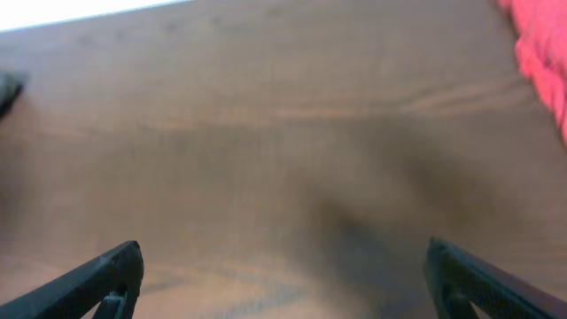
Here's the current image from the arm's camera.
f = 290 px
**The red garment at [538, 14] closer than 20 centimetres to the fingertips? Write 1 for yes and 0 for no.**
0

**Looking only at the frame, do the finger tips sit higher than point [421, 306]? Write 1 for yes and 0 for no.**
1

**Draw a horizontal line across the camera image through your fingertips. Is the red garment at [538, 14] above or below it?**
above

